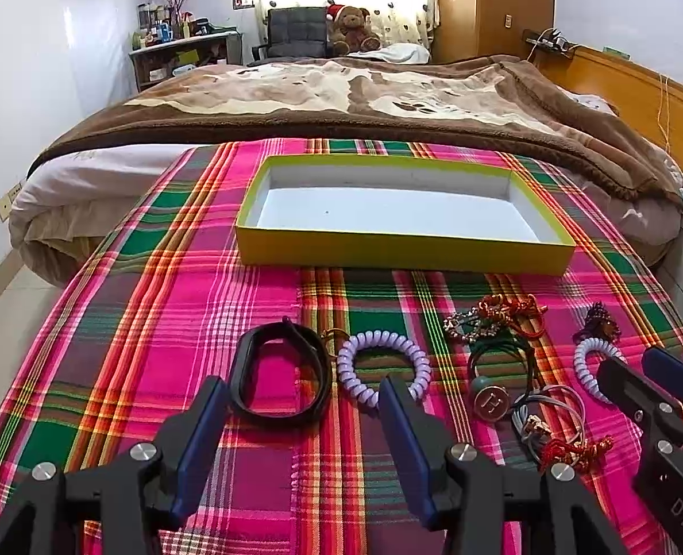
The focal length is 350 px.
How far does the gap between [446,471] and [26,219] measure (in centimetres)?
84.7

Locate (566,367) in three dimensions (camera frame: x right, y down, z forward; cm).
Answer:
(15.5, 5.8, 20.0)

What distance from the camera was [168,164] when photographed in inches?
21.65

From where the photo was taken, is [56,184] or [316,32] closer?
[56,184]

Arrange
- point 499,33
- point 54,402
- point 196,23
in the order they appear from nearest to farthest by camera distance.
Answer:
point 54,402, point 499,33, point 196,23

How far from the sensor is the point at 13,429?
0.432 ft

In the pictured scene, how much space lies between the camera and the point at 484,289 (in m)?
0.256

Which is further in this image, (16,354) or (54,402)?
(16,354)

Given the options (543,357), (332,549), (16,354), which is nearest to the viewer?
(332,549)

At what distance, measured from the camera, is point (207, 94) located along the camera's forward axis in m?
0.871

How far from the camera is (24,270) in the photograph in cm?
100.4

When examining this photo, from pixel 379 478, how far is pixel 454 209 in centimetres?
27.4

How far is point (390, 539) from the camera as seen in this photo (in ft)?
0.409

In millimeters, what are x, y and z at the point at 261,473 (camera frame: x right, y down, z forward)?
(-36, 94, 147)

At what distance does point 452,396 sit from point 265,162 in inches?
11.05

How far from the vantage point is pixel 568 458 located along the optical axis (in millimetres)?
144

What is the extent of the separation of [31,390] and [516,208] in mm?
471

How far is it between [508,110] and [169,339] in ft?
4.352

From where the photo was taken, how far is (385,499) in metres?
0.140

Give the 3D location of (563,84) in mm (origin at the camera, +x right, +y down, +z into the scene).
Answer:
(1245, -1052, 1436)

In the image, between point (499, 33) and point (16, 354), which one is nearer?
point (16, 354)

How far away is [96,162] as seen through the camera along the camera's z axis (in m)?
0.533

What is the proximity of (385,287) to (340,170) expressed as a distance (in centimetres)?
16.9
